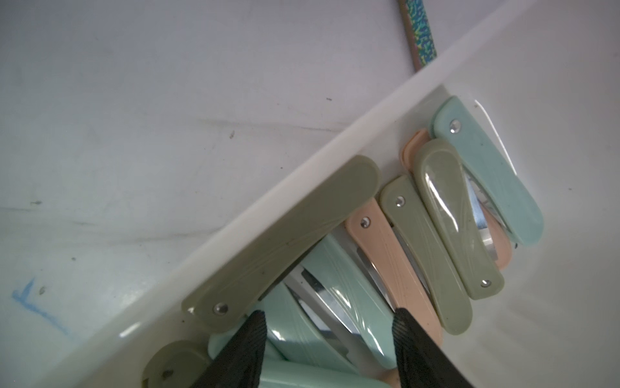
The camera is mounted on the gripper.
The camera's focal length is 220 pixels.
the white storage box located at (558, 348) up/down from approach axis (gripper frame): 3cm down
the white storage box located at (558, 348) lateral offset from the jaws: 13cm right
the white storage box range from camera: 12cm
